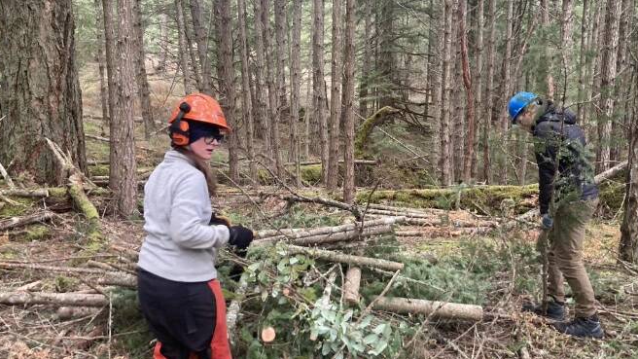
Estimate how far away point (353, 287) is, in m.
4.37
